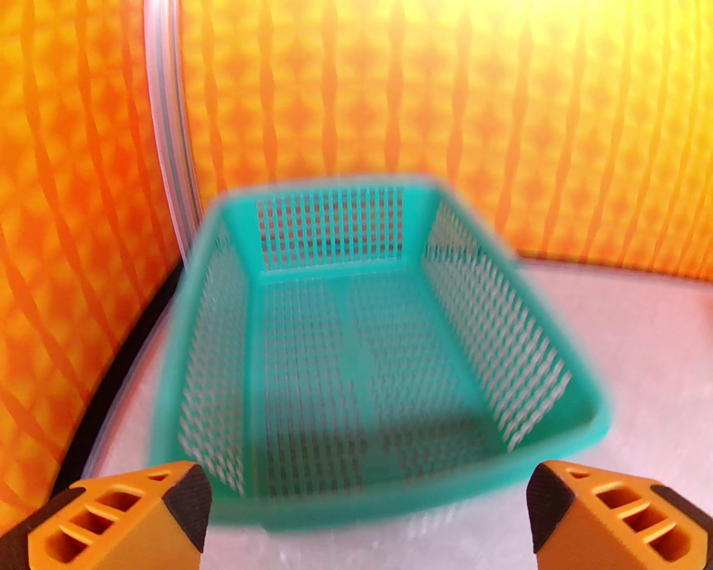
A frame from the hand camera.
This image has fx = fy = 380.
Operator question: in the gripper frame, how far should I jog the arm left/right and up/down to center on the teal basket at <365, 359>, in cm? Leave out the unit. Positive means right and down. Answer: 2.0, 12.2
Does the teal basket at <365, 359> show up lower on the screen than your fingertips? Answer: no
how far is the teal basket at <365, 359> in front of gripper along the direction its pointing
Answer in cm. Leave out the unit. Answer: 21.5
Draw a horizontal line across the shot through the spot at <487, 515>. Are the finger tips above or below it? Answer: above
